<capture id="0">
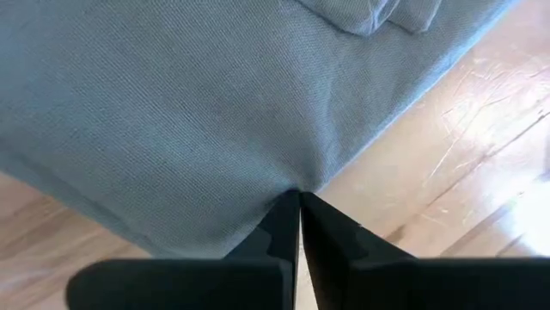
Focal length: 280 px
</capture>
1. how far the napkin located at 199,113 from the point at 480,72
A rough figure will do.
127 millimetres
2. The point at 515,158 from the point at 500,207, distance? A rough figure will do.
34 millimetres
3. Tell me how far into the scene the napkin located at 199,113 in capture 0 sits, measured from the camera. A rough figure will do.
85 millimetres
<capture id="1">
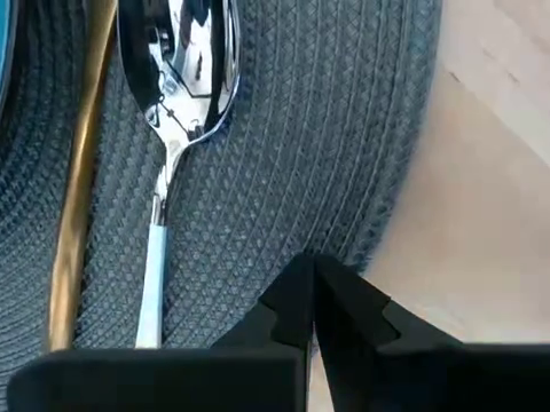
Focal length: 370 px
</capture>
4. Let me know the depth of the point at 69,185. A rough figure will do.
115 millimetres
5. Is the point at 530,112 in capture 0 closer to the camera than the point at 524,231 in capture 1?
nope
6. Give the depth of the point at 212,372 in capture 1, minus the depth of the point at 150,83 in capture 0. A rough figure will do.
-43 millimetres
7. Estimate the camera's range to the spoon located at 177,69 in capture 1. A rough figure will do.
101 millimetres
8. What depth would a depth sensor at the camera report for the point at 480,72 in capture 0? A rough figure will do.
127 millimetres
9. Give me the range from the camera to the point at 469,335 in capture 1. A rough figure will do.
103 millimetres
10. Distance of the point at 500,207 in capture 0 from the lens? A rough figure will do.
177 millimetres
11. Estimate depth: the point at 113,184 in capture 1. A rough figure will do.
116 millimetres
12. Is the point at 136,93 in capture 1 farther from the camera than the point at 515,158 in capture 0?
nope
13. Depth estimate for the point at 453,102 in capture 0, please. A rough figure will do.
126 millimetres
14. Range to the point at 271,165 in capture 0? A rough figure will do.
101 millimetres
